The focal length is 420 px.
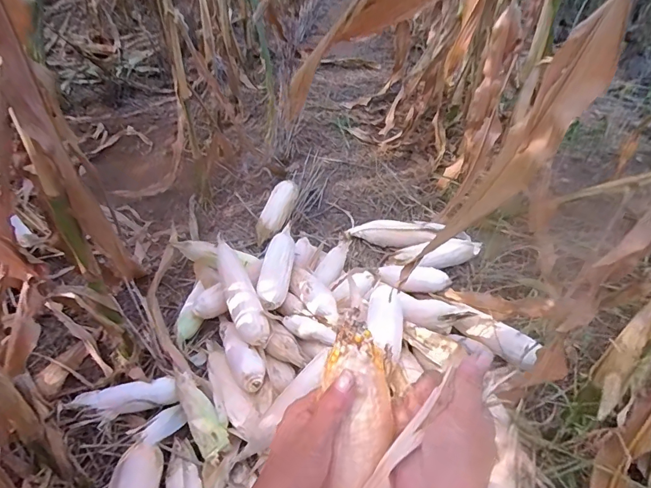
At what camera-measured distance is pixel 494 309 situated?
845 millimetres

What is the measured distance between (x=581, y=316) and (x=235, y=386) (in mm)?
553

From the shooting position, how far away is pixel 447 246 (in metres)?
0.996

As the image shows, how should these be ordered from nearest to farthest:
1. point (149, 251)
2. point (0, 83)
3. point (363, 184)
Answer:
1. point (0, 83)
2. point (149, 251)
3. point (363, 184)

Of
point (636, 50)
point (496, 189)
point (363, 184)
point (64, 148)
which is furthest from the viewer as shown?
point (636, 50)

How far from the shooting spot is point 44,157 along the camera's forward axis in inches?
21.98

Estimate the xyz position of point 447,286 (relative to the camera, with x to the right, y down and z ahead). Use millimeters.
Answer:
(274, 97, 973)

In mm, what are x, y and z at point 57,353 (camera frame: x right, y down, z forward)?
(-560, 228, 847)

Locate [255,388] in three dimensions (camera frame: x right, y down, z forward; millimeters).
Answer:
(-125, 256, 737)

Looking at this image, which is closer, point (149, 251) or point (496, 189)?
point (496, 189)

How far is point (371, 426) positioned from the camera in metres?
0.331

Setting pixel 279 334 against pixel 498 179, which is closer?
pixel 498 179

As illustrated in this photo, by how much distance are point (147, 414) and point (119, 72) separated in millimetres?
1464

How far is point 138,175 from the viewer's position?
1396 millimetres

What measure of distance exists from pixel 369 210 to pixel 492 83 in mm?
444

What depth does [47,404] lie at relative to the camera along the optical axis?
744 mm

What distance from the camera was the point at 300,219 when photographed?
3.823 feet

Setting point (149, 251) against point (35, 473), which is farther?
point (149, 251)

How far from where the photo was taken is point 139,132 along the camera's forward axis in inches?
59.39

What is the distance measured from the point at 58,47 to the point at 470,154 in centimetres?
201.4

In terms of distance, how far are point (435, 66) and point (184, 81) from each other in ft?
2.325

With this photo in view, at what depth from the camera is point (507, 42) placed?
92.2 cm

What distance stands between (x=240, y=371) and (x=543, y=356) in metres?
0.504
